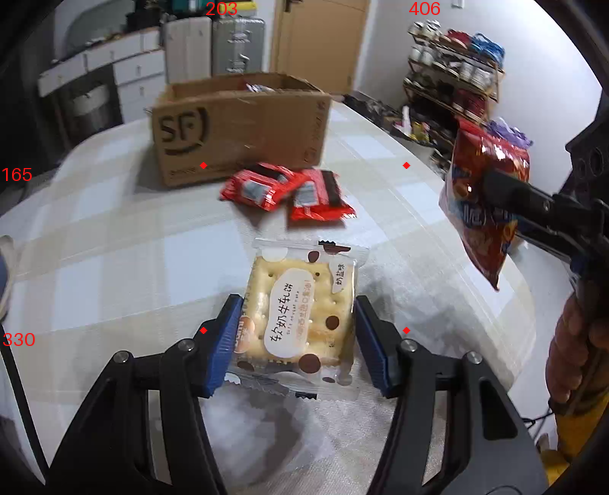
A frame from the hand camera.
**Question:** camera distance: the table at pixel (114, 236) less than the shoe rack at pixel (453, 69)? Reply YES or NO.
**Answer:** YES

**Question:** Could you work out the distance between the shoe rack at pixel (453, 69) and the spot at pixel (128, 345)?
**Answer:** 2241 millimetres

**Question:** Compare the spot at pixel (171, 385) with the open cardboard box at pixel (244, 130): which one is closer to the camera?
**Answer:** The spot at pixel (171, 385) is nearer the lens.

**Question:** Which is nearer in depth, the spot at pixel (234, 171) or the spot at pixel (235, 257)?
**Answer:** It looks like the spot at pixel (235, 257) is nearer.

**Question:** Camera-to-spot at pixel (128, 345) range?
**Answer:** It's roughly 132 millimetres from the lens.

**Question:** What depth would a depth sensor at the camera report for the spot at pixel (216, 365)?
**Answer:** Roughly 72 millimetres.

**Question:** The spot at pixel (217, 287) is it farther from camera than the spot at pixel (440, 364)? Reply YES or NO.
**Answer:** YES

